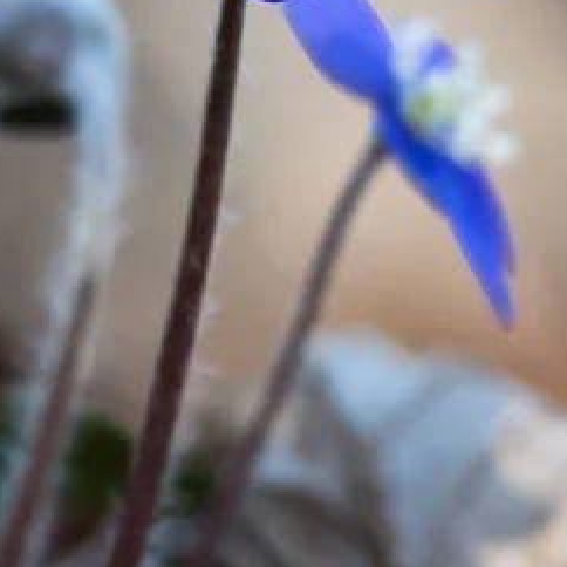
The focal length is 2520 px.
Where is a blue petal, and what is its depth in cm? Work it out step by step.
Position in the image: (460, 209)
Opposite edges: (394, 115), (511, 319)
Size in the image = sqrt((511 - 394)^2 + (319 - 115)^2) = 235 px
True size ≈ 1.4 cm
Distance from the camera = focal length * true size / size in the image = 2520 * 1.4 / 235 = 15.0 cm
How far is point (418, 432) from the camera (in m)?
0.17
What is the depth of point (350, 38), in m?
0.15
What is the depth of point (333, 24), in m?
0.15
